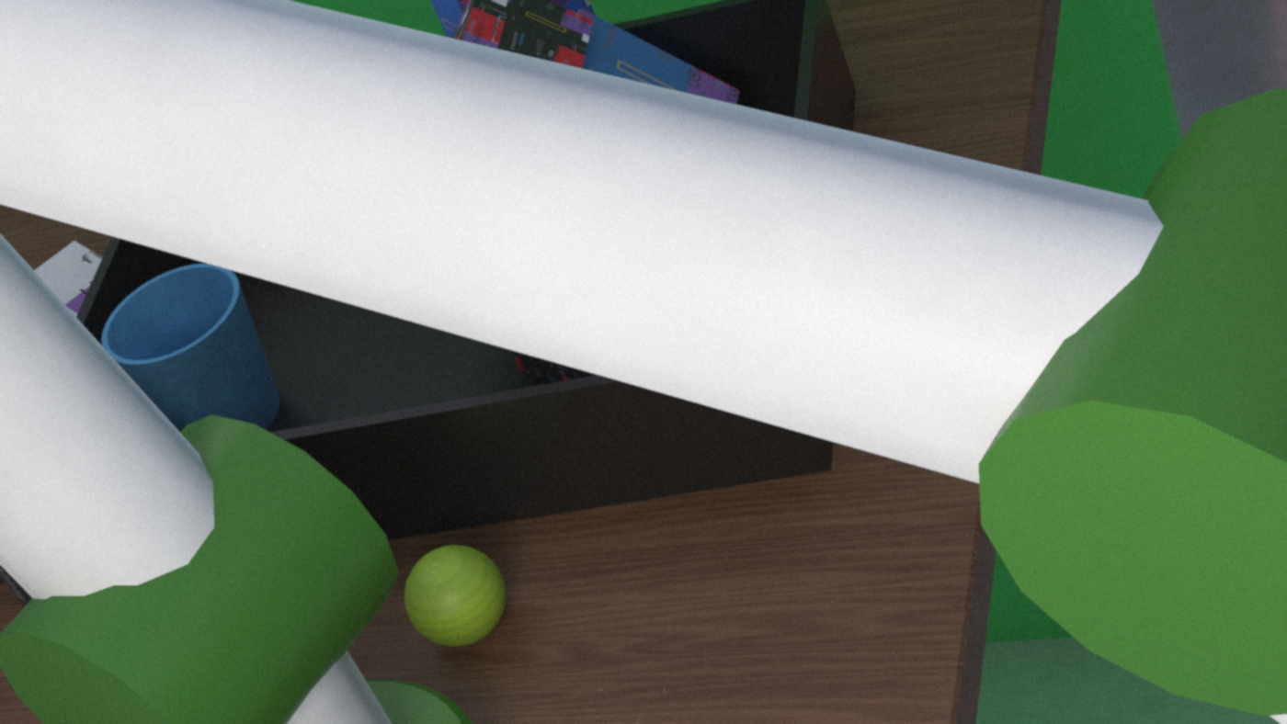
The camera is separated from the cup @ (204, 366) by 115.6 cm.
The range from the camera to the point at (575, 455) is 105.6 cm.
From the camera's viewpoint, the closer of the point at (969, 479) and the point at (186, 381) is the point at (969, 479).
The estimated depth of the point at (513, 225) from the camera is 58.8 cm.
